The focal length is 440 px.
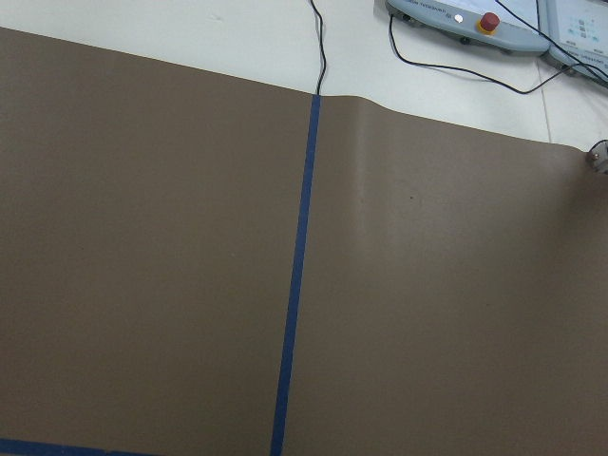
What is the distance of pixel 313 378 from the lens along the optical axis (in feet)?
1.31

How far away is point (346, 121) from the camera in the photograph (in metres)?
0.52

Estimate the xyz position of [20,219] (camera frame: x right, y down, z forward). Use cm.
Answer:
(-26.1, -1.0, 40.4)

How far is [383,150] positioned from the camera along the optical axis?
51.3 centimetres

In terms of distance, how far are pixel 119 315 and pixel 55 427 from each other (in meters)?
0.10

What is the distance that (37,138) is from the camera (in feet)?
1.44

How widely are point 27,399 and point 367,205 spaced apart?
357mm

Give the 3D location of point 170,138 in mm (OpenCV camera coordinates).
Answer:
(-141, -98, 466)

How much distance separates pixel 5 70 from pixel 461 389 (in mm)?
564

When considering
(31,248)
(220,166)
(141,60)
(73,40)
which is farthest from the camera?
(73,40)

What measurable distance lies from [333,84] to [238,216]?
33.2 cm

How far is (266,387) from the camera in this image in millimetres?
390

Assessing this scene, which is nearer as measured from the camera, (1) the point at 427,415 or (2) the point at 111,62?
(1) the point at 427,415

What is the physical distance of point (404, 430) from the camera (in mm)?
398

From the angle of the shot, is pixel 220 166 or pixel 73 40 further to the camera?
pixel 73 40

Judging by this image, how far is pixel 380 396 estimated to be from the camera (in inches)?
15.98

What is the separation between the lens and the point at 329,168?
0.49m

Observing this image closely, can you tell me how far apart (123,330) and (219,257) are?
0.346ft

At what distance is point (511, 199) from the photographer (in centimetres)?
52.2

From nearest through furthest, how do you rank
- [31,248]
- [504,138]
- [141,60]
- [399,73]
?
1. [31,248]
2. [141,60]
3. [504,138]
4. [399,73]

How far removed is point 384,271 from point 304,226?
0.09 meters

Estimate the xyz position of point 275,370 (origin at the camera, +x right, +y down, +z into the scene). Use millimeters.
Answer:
(-26, 125, 397)

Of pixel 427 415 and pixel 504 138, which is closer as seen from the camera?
pixel 427 415
